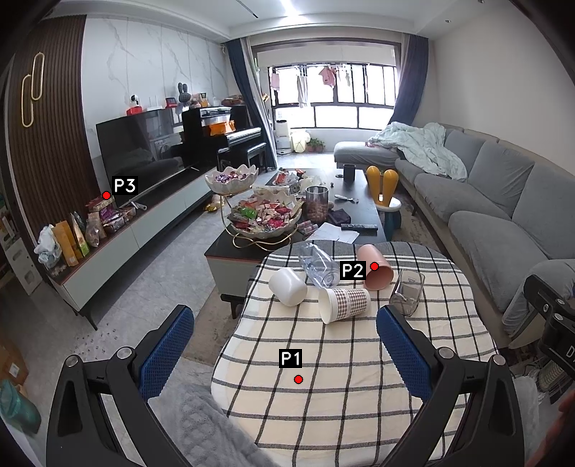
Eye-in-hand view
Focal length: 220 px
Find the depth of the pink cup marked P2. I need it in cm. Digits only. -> 45.4
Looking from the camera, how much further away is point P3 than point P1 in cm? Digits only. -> 92.7
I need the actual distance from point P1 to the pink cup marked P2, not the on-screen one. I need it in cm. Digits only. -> 28.2
